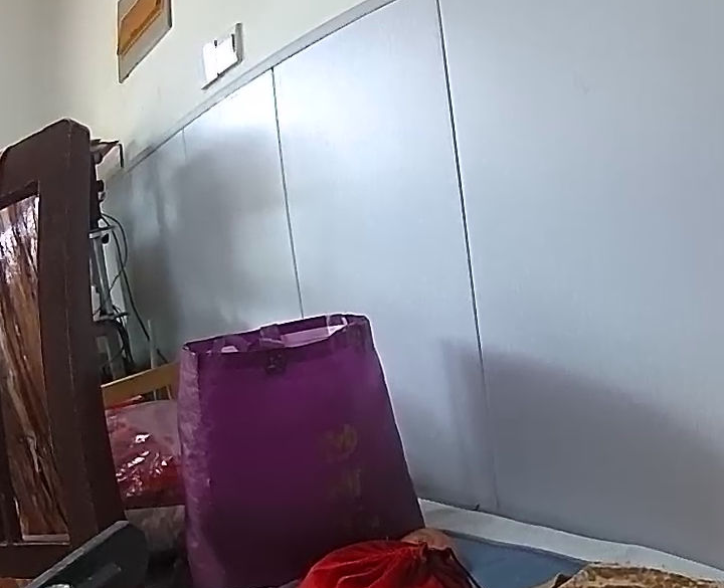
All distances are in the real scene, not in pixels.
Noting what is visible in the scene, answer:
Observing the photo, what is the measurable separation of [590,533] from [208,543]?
0.467 m

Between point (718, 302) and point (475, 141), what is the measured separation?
357 millimetres

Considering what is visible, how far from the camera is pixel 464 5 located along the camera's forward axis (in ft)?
2.443

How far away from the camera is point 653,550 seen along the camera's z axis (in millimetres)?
618

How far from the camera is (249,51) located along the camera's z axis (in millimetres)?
1134

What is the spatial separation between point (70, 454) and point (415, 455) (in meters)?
0.587

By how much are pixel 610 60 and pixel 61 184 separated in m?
0.543

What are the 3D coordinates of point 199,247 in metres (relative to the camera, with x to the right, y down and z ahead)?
(-0.367, -0.117, 1.378)

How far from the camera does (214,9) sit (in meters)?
1.232

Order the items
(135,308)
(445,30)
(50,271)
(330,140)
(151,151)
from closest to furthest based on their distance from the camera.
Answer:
(50,271) → (445,30) → (330,140) → (151,151) → (135,308)

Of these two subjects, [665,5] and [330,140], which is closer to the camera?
[665,5]

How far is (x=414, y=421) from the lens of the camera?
917mm

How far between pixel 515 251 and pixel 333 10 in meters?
0.521

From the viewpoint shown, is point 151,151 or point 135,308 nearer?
point 151,151

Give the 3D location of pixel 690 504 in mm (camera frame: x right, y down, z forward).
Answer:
(361, 221, 585)

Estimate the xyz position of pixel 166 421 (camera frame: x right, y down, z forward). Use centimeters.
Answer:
(-29.6, 17.4, 88.4)

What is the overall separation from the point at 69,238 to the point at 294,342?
24.6 centimetres

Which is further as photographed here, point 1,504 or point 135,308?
point 135,308

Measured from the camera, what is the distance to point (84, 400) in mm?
467

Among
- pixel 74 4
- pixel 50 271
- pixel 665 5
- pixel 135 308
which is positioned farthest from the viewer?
pixel 74 4

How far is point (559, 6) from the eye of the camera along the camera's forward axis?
0.641 m

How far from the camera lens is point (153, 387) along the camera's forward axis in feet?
4.225

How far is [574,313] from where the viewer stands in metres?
0.681
